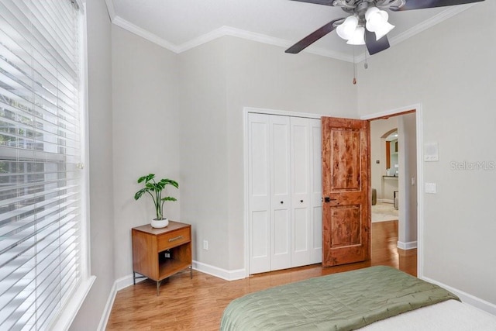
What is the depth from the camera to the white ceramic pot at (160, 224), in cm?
283.2
